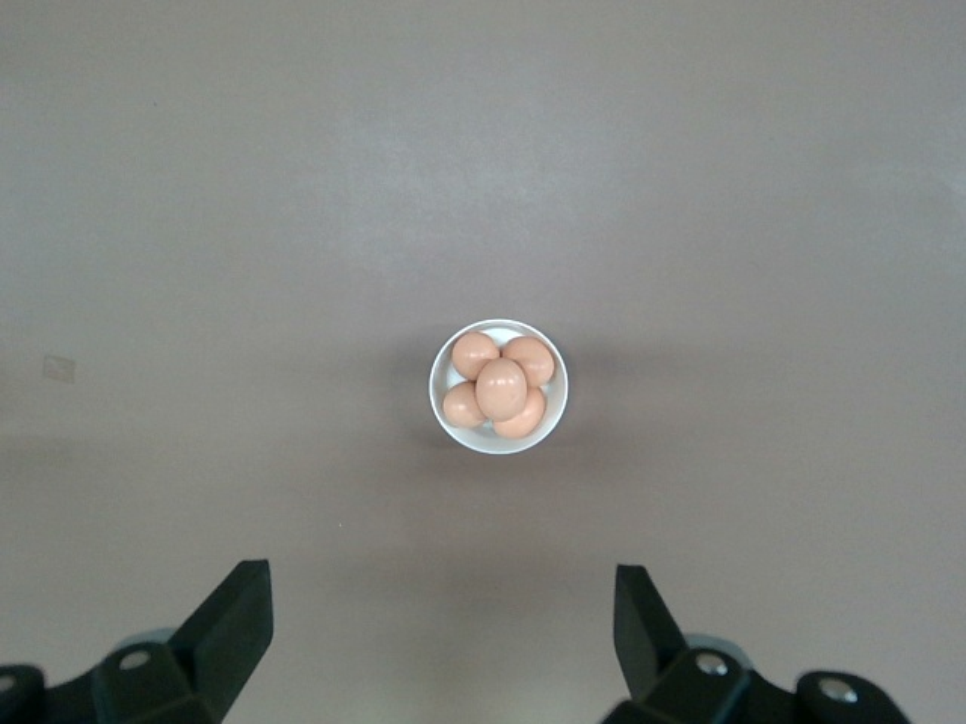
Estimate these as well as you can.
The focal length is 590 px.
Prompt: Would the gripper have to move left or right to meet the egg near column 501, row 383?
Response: Right

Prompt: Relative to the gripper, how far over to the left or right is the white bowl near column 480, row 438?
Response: Right by 0.9 cm

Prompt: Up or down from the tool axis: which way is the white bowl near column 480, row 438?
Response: Down

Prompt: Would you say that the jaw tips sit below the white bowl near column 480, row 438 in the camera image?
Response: Yes

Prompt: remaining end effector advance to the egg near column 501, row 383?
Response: ~31.6 cm

